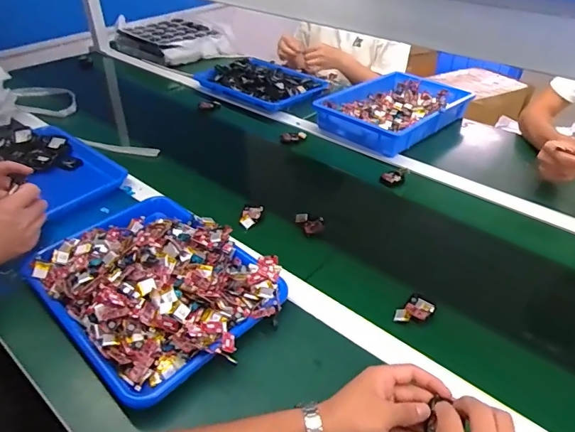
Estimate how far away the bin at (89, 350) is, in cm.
60.8
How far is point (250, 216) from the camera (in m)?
0.764
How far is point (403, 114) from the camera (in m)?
1.070
